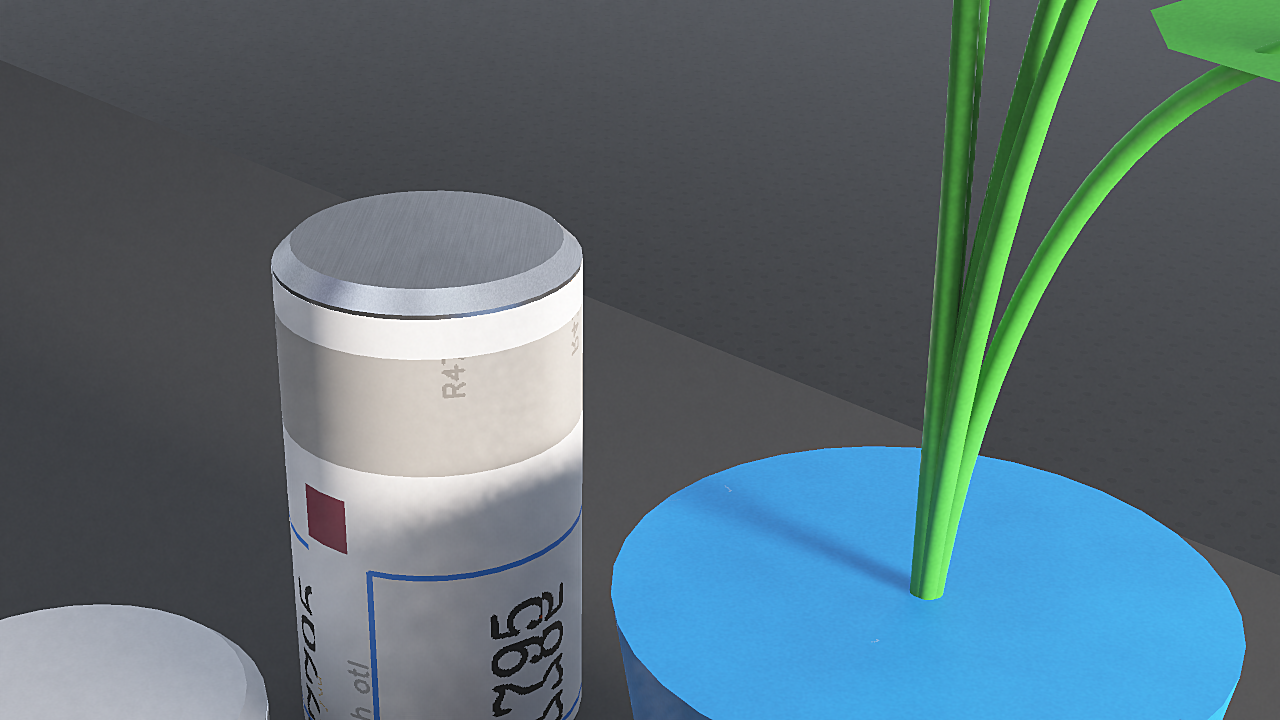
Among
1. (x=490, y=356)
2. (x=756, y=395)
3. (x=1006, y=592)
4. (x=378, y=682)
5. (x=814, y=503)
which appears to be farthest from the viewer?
(x=756, y=395)

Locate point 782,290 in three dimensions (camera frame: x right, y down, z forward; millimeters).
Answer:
(225, -109, 2905)

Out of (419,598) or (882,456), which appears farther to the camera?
(419,598)

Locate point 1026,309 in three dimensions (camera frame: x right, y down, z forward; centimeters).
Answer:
(6.0, -0.8, 28.7)

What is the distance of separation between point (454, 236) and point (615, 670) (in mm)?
128

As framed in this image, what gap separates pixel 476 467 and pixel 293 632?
0.118 meters

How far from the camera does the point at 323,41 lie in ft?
13.762

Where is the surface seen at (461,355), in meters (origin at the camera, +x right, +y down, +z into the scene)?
(-0.036, -0.001, 0.369)

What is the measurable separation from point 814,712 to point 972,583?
0.049m

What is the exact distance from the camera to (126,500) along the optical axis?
1.753 feet

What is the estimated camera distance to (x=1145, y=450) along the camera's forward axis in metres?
2.429

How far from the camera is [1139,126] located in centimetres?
26.9

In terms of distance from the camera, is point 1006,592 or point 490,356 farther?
point 490,356

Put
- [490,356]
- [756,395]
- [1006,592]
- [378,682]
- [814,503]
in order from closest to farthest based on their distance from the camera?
[1006,592] < [814,503] < [490,356] < [378,682] < [756,395]

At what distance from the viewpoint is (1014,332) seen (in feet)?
0.948

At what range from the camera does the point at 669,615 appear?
30.8cm

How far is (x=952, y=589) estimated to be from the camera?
1.039ft

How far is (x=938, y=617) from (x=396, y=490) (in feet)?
0.410

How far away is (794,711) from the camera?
284 millimetres

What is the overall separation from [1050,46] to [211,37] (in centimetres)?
414.3

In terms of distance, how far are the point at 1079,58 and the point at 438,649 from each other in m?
3.983

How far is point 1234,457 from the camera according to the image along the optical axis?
95.09 inches
